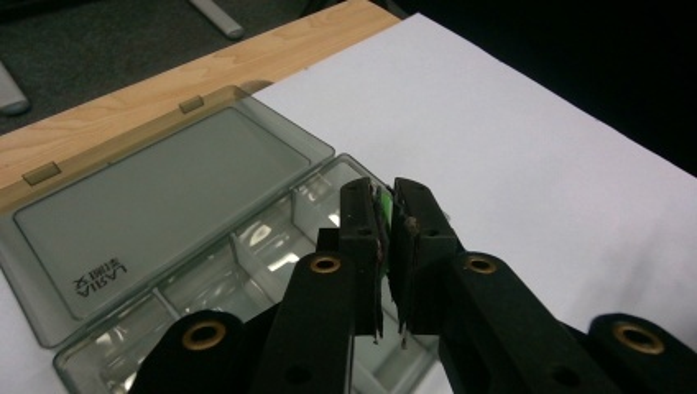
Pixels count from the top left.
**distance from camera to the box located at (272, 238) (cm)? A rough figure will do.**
approximately 25 centimeters

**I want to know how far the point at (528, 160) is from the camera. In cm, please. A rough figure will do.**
approximately 34 centimeters

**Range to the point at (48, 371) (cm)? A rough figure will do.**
approximately 19 centimeters

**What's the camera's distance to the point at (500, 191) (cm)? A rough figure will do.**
approximately 31 centimeters

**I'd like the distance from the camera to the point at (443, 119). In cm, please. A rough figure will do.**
approximately 35 centimeters

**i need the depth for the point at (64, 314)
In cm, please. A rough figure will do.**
approximately 19 centimeters

